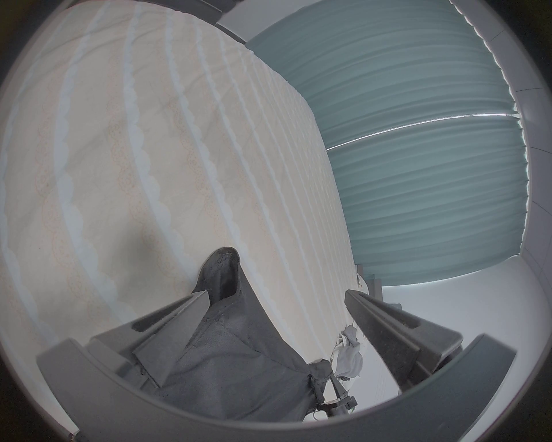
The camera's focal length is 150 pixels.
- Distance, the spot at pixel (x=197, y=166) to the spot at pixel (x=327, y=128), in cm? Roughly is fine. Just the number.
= 143
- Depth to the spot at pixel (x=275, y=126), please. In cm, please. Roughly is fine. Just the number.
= 36
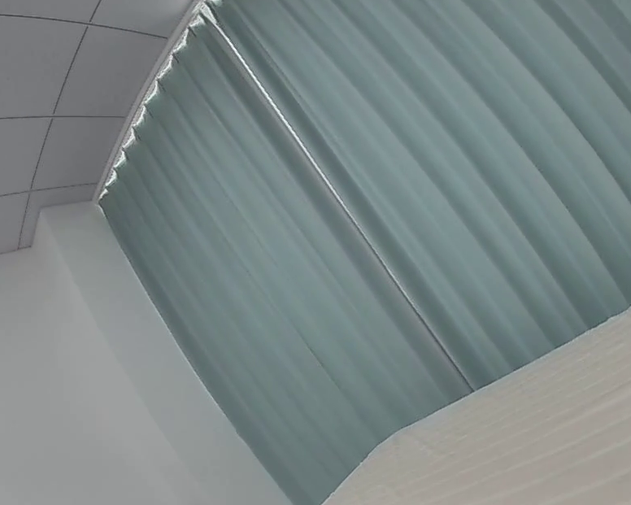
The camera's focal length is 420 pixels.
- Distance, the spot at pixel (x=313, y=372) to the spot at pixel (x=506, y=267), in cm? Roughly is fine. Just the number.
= 121
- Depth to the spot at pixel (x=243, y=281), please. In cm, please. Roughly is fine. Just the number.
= 248
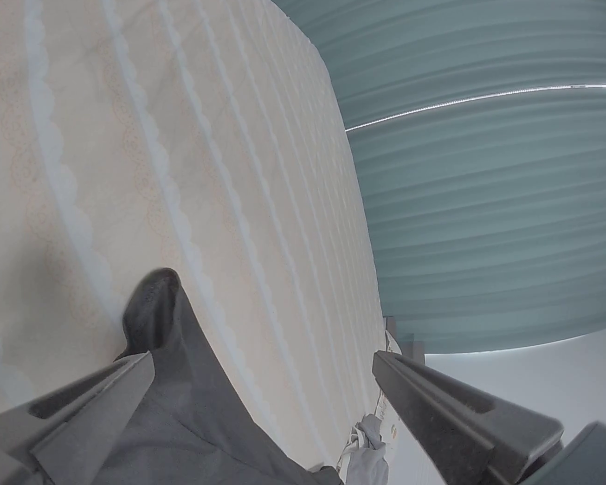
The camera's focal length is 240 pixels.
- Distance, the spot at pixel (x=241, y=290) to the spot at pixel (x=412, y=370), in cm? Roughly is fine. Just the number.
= 19
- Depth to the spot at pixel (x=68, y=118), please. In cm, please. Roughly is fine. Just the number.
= 9
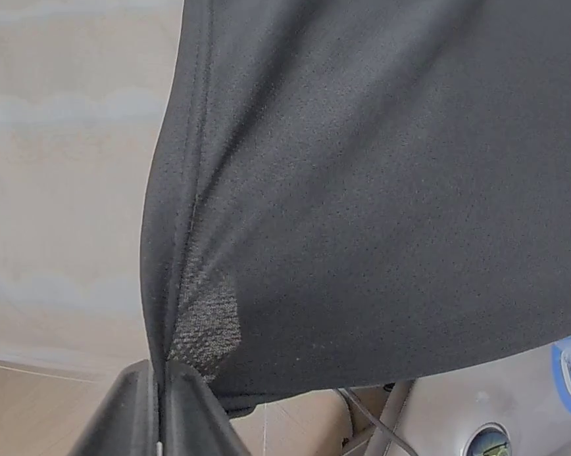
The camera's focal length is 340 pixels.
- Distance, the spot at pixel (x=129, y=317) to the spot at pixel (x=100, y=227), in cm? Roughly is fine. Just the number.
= 3
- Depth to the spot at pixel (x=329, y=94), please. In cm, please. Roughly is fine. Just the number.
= 12
